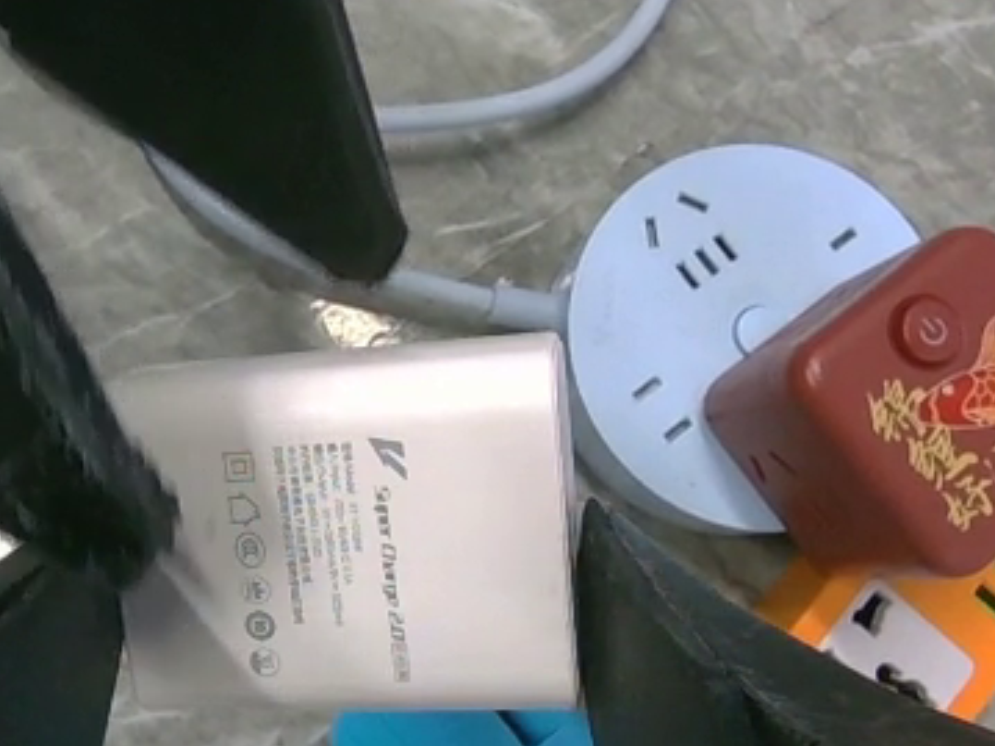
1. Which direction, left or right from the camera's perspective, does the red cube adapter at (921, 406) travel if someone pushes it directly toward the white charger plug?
left
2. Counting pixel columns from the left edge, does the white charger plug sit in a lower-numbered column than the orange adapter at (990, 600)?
yes
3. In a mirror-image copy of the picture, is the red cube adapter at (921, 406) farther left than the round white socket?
yes
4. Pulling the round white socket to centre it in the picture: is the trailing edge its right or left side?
right
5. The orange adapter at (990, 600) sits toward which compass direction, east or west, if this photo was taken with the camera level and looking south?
west
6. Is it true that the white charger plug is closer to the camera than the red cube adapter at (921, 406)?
yes
